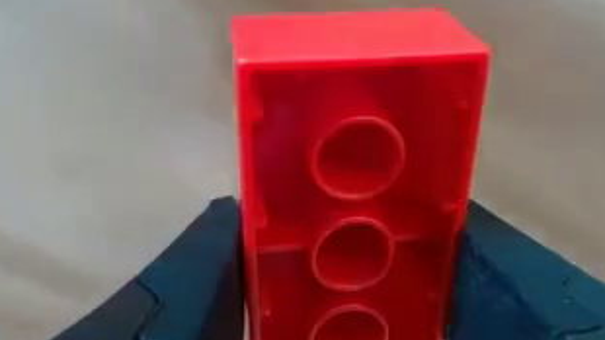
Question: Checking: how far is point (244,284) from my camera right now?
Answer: ~3.6 in.

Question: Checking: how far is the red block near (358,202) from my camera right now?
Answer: ~3.4 in.

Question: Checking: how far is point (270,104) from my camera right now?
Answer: ~3.1 in.

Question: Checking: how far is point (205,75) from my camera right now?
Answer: ~6.0 in.

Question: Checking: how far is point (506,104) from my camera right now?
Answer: ~6.1 in.

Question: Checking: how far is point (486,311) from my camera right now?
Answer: ~3.1 in.

